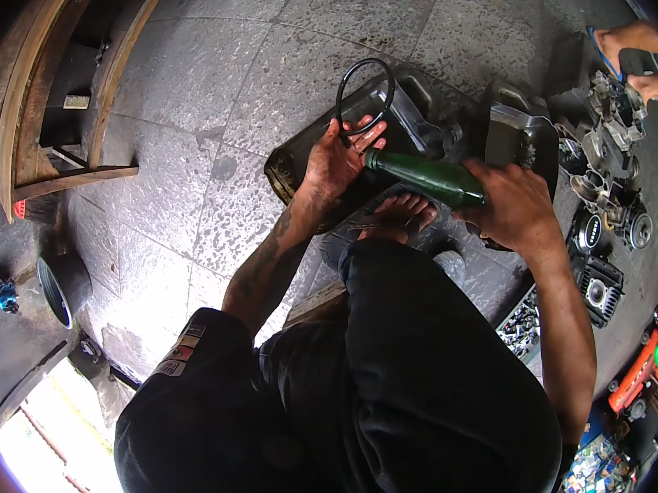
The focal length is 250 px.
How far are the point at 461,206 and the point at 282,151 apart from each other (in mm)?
340

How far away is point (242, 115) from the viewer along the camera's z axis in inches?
17.88

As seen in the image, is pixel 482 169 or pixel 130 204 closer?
pixel 482 169

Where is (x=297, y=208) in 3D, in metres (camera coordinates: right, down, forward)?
(-0.045, -0.054, 0.356)

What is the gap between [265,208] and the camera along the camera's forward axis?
51.4 centimetres

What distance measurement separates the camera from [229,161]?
487 mm

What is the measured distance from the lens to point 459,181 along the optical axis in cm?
24.7

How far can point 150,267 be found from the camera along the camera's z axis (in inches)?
23.11

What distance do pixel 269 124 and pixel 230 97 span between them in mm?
116

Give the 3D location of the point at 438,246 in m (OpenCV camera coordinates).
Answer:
(0.239, 0.001, 0.516)

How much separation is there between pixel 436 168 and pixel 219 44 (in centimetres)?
53.7

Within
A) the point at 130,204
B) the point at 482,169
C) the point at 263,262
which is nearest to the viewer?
the point at 482,169

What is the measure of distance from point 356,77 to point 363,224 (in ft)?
0.969

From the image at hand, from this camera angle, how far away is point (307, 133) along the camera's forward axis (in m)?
0.443

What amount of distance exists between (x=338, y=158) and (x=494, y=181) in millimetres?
235

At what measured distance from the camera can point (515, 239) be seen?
18.8cm

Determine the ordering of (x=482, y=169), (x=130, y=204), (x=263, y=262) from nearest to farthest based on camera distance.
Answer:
(x=482, y=169) → (x=263, y=262) → (x=130, y=204)

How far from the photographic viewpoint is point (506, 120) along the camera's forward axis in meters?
0.385

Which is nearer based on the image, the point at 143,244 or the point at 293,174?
the point at 293,174

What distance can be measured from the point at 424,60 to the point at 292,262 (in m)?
0.475

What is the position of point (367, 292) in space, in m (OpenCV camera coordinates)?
(0.047, 0.057, 0.304)

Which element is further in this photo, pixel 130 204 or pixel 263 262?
pixel 130 204

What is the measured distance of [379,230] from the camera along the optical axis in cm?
43.7
